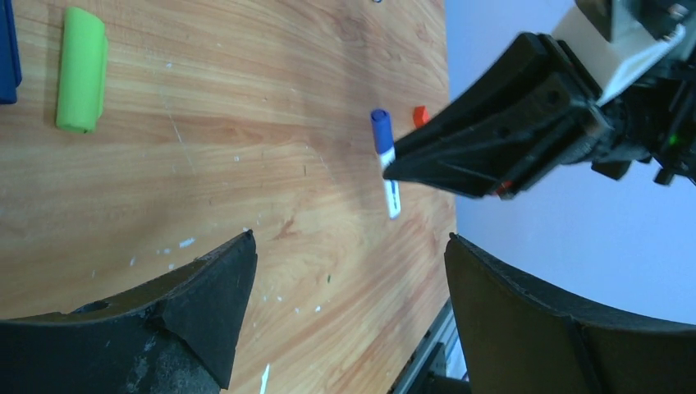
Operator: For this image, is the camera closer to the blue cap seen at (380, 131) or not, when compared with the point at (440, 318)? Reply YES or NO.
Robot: YES
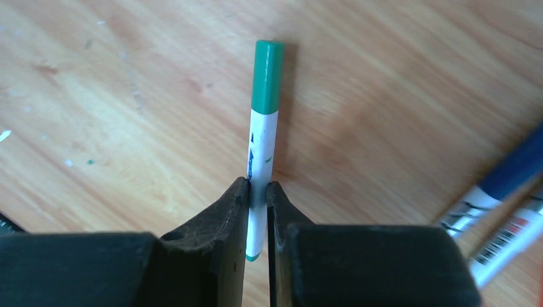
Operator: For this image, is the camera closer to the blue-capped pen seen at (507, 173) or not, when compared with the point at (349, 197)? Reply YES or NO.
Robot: YES
